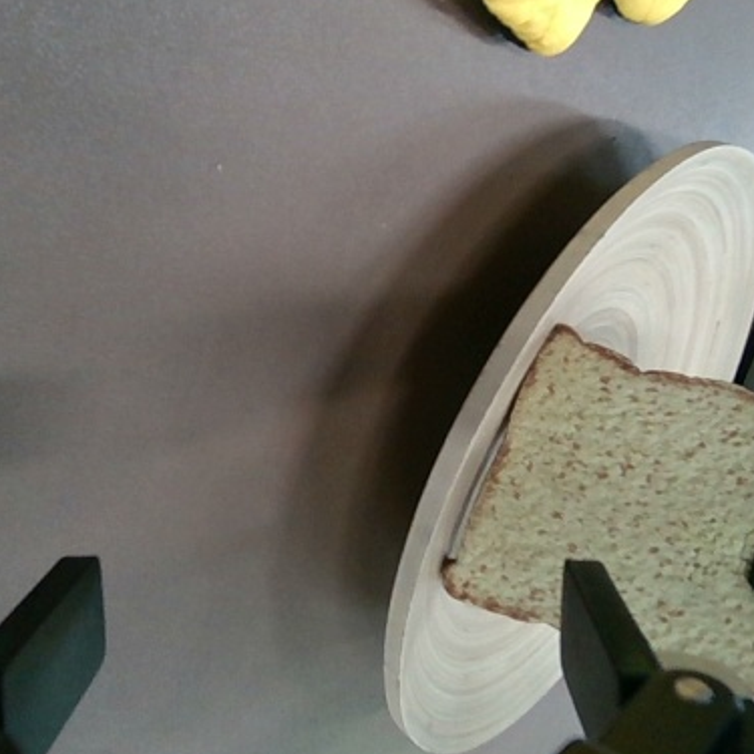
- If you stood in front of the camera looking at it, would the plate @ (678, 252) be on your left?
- yes
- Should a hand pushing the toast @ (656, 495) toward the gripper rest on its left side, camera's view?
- no
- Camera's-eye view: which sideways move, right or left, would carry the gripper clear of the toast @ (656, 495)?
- left
